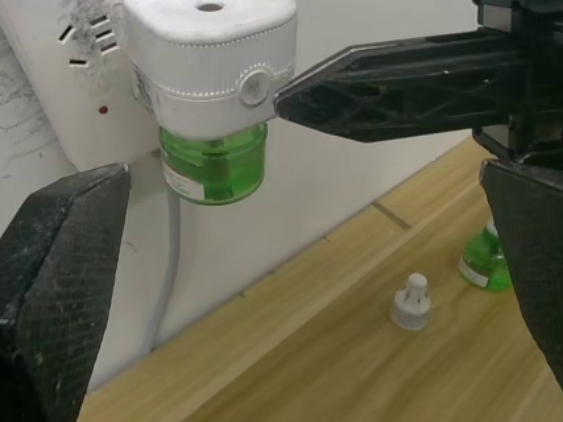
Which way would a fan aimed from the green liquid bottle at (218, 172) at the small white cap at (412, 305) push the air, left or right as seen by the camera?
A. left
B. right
B
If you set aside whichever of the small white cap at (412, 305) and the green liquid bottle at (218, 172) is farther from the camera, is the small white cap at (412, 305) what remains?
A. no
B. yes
A
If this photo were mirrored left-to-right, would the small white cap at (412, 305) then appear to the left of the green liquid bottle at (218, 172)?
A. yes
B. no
A
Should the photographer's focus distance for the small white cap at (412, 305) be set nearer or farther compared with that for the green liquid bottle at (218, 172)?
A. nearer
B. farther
B
